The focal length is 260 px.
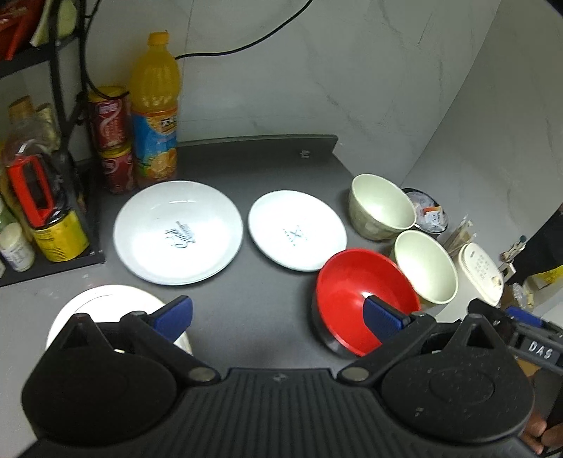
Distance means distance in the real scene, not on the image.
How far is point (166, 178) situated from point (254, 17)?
0.319 meters

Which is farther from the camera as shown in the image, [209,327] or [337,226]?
[337,226]

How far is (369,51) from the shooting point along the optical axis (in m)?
0.461

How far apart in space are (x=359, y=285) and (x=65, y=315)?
0.418m

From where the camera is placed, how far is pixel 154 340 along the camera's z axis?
0.074 m

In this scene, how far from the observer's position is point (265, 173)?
1.766ft

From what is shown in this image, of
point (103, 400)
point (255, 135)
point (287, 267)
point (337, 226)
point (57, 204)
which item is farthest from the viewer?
point (255, 135)

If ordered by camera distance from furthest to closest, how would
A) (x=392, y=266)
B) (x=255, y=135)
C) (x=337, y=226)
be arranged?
(x=255, y=135)
(x=337, y=226)
(x=392, y=266)

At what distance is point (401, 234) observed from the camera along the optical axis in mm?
413

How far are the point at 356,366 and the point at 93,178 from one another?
1.470 feet

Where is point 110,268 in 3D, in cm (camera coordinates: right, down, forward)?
(-24.9, 4.9, 32.3)

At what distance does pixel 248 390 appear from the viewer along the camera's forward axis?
5.3 centimetres

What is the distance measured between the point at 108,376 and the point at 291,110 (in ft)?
1.874

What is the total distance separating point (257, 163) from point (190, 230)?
23.3 cm

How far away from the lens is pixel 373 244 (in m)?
0.489

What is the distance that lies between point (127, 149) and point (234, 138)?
0.754ft

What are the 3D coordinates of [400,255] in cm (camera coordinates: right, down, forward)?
(22.2, 3.8, 44.5)

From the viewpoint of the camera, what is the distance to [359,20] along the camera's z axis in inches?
15.17

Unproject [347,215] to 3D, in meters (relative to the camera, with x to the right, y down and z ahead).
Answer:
(0.137, -0.040, 0.522)

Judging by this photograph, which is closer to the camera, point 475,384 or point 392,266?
point 475,384

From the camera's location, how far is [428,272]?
0.435 meters

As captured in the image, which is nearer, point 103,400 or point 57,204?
point 103,400

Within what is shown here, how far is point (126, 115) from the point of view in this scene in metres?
0.330
